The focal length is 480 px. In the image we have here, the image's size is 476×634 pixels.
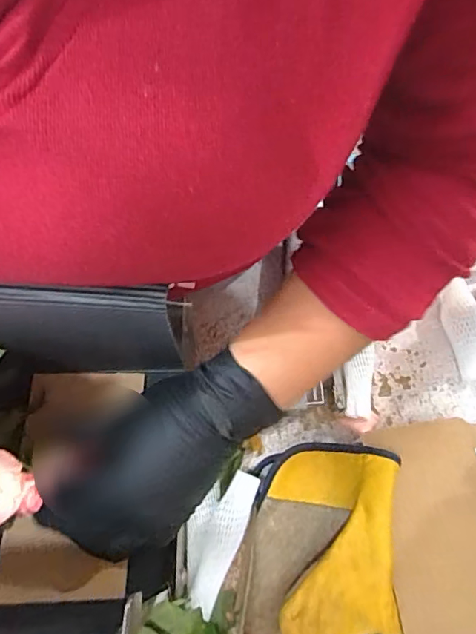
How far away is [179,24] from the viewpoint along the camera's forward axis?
123 millimetres

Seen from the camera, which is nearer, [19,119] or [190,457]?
[19,119]

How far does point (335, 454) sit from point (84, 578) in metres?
0.184

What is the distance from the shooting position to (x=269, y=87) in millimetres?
135

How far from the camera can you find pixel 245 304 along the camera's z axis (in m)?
0.433

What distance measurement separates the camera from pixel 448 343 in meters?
0.415

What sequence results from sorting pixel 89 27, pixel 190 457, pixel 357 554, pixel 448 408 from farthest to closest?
pixel 448 408 → pixel 357 554 → pixel 190 457 → pixel 89 27

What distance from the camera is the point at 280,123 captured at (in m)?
0.145

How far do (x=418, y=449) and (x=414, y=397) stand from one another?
45 mm

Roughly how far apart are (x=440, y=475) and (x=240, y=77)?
32.7 cm

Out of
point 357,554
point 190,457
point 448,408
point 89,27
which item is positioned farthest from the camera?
point 448,408

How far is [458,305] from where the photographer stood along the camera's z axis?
0.409 metres

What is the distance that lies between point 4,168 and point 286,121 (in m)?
0.086

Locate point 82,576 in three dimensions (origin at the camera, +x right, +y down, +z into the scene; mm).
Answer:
(-96, 160, 333)

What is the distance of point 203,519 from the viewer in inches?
14.28

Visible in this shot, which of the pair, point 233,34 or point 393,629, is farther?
point 393,629

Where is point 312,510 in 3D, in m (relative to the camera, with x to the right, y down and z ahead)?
(0.054, 0.134, 0.356)

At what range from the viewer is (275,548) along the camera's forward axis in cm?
34.7

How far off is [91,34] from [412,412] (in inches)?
14.40

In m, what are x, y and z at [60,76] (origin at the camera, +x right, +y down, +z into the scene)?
(-0.050, -0.068, 0.130)

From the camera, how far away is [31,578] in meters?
0.332

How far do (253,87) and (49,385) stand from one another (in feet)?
0.948

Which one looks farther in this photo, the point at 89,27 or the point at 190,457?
the point at 190,457
